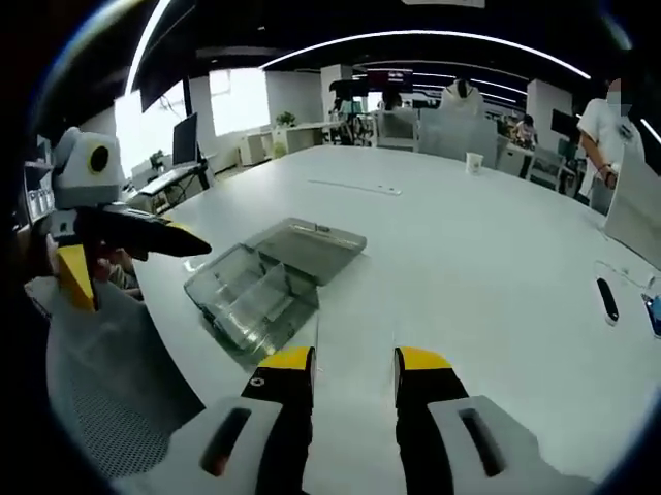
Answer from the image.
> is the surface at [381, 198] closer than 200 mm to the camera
No.
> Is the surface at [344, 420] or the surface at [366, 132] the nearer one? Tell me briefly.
The surface at [344, 420] is closer.
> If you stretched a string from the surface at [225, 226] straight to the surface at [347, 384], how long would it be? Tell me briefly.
Straight line: 451 mm.
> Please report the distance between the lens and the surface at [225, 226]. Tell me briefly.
It's roughly 466 mm from the lens.
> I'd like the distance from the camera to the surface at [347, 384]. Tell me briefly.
Approximately 184 mm.
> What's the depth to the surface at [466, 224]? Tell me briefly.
About 413 mm from the camera.
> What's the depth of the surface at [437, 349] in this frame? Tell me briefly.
Depth: 206 mm.
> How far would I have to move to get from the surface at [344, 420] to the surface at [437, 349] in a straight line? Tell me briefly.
About 123 mm.
